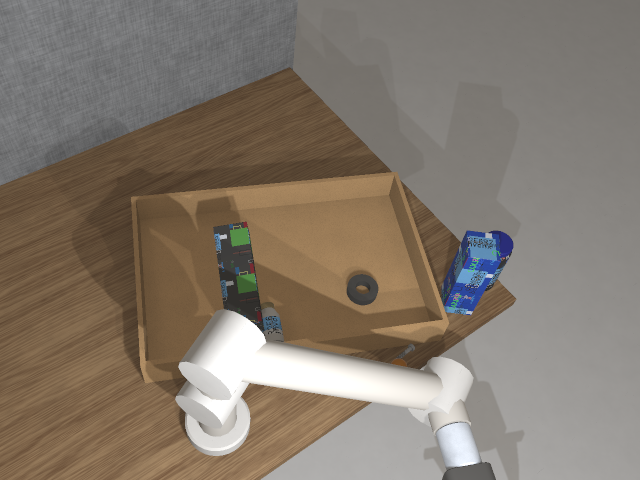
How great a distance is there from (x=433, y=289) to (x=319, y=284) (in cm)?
24.4

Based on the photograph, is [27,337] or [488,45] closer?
[27,337]

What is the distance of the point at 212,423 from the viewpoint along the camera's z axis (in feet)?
3.637

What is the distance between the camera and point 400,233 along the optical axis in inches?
61.50

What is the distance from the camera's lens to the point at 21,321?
4.439 feet

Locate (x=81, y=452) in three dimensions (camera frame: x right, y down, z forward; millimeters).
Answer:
(-427, 380, 1217)

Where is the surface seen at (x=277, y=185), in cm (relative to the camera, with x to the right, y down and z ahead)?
(-9.5, -12.2, 151.8)

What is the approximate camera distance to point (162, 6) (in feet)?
4.792

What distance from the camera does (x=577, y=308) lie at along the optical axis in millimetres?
2230

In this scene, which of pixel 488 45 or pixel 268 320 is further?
pixel 488 45

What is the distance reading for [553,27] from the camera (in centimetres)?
310.2

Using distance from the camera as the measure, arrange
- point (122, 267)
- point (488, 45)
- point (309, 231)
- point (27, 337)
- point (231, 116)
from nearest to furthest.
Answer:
point (27, 337) → point (122, 267) → point (309, 231) → point (231, 116) → point (488, 45)

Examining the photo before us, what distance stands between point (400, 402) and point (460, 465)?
0.141 metres

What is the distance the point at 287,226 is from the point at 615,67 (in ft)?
6.915

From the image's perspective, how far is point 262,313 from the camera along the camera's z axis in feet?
4.479

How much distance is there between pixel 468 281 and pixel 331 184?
0.394 m

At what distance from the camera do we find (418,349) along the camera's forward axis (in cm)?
139.7
